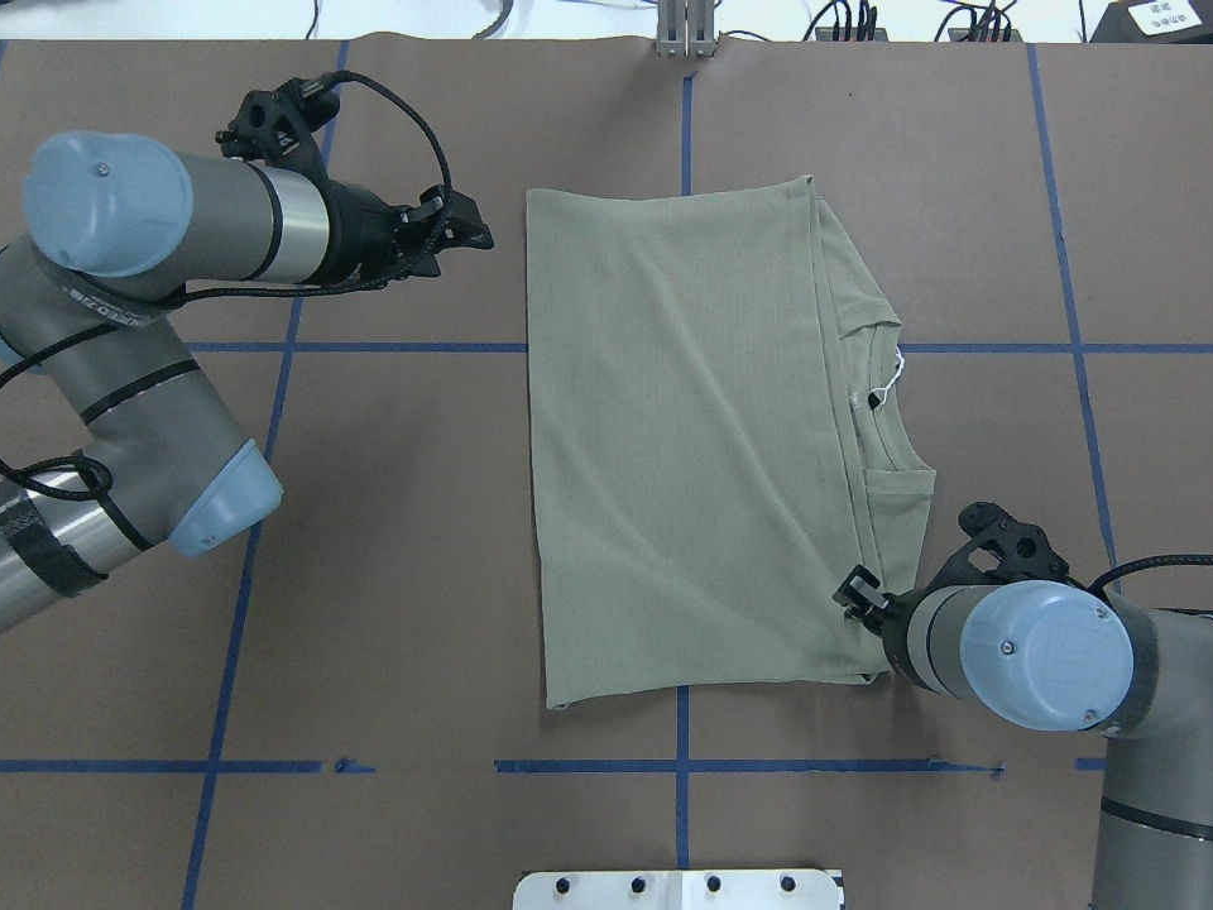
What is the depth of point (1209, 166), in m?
0.983
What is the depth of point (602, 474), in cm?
83.6
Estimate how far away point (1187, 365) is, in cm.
89.7
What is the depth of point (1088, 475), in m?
0.855
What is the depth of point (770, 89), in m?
1.021
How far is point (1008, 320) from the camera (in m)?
0.916
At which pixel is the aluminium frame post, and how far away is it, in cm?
(684, 28), 99.0 cm
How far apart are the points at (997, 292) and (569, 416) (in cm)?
46.4
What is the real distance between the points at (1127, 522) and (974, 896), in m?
0.364
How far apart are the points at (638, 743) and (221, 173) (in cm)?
53.2
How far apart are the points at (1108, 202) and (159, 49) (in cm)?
109.8
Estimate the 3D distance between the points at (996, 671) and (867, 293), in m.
0.530
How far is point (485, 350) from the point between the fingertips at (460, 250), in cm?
14.5
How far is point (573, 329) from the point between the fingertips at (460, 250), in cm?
15.4
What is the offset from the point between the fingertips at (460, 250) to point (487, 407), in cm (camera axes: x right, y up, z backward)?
-0.3, -13.1, -10.5
